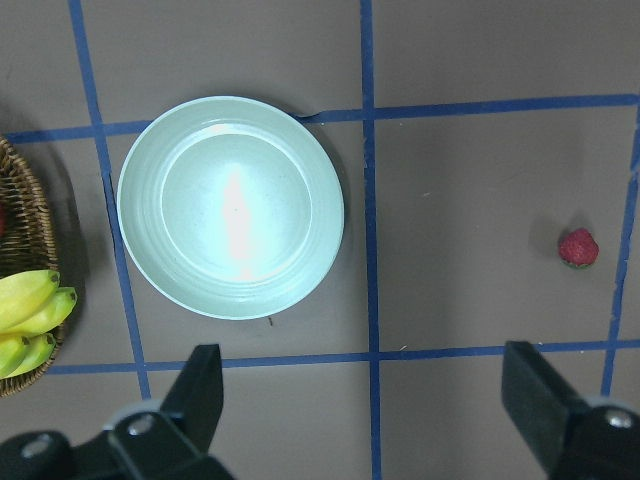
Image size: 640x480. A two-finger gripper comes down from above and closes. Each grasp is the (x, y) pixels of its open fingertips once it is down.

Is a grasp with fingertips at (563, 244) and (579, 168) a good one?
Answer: No

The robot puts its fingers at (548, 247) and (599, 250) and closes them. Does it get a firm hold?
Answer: Yes

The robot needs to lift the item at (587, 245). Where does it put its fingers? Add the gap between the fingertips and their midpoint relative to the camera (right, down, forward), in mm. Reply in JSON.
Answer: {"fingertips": [[545, 274], [605, 214]], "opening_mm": 75, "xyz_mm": [227, 6, 430]}

